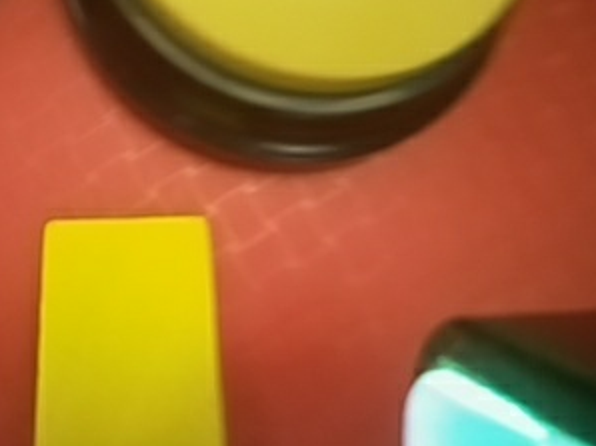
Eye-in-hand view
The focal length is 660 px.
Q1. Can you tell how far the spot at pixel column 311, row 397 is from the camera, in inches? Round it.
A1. Roughly 5 in.

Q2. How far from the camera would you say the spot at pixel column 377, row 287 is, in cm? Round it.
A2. 13 cm, roughly.

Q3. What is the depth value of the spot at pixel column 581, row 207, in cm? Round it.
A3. 14 cm from the camera.

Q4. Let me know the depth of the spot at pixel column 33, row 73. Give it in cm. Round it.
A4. The depth is 12 cm.

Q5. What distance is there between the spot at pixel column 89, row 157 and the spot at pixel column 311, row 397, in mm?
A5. Approximately 60 mm.

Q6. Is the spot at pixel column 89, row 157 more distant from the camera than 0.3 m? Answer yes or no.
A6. No.

